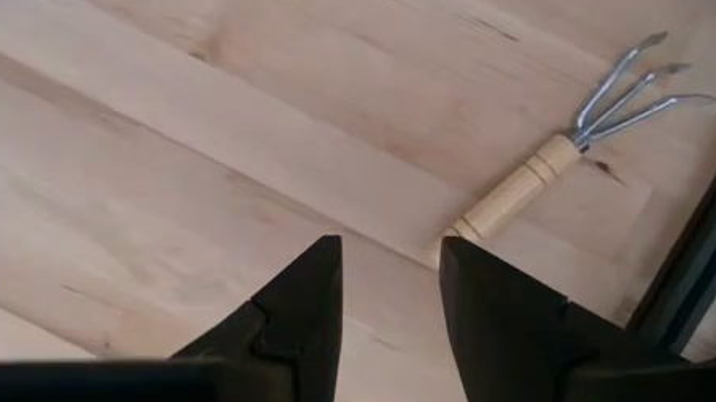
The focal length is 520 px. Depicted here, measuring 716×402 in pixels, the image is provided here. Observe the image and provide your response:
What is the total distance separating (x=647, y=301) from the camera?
0.941 ft

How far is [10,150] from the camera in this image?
11.52 inches

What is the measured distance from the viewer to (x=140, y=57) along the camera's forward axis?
28.1cm

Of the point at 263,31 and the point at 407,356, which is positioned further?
the point at 407,356

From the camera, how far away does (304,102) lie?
28.1 centimetres

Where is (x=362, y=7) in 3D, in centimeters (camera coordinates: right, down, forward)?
(0.2, -10.3, 27.2)

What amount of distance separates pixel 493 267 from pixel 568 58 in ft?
0.72

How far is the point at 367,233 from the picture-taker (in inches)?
11.47

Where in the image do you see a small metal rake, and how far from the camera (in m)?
(562, 156), 0.264 m

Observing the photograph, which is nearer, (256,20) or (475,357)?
(475,357)

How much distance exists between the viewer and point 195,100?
11.16 inches

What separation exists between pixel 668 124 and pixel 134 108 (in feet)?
0.95

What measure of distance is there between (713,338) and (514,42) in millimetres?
196

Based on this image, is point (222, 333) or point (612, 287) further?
point (612, 287)

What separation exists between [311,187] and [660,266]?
195 mm

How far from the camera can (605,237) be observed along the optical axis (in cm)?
28.6

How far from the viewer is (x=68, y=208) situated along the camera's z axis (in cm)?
29.7

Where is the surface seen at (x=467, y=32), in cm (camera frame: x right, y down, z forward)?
(5.8, -8.9, 27.2)
